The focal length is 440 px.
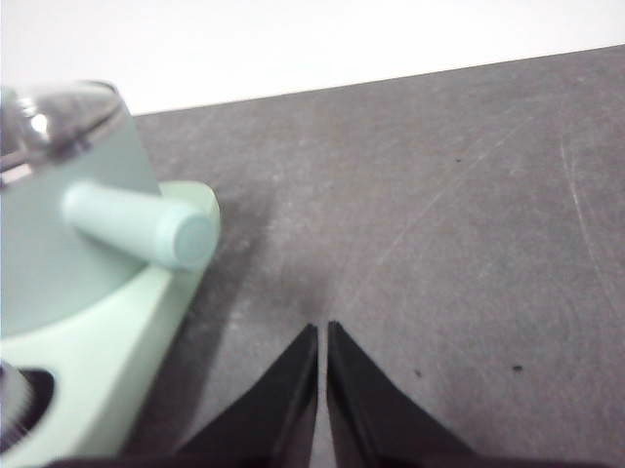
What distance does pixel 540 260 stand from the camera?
302 millimetres

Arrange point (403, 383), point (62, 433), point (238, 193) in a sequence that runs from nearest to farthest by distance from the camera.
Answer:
point (62, 433), point (403, 383), point (238, 193)

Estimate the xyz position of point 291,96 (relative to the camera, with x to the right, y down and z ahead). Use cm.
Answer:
(-4.5, -21.6, 69.4)

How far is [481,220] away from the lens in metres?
0.35

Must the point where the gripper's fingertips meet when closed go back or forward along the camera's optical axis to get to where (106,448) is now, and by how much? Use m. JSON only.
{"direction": "forward", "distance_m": 0.079}

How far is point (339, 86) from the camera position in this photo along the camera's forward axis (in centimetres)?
69.2

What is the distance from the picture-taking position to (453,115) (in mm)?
526

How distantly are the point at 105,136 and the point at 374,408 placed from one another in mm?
224

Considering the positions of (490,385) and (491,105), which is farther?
(491,105)

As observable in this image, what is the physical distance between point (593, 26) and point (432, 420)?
725mm

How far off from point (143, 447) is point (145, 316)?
70mm

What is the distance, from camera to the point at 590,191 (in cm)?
35.7

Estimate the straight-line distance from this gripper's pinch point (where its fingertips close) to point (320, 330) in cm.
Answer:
16.6

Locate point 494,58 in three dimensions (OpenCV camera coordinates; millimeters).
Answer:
(256, -256, 651)

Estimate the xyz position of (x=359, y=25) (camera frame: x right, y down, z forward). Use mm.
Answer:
(57, -302, 643)

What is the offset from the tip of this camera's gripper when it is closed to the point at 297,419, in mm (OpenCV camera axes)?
(-5, 6, -39)

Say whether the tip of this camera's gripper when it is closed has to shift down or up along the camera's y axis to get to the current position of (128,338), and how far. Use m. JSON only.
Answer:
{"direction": "down", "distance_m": 0.026}

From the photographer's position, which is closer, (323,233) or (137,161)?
(137,161)

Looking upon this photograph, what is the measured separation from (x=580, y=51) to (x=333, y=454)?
0.67 metres

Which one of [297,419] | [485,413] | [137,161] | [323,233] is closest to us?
[297,419]

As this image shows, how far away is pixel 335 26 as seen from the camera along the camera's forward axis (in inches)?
25.48

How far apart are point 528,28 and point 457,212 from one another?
1.366 feet

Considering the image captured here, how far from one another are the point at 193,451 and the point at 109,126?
0.735 feet

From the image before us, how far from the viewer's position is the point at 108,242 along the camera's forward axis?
8.81 inches

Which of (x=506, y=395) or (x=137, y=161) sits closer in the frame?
(x=506, y=395)

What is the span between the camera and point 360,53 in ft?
2.18

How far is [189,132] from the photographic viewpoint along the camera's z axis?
637 millimetres
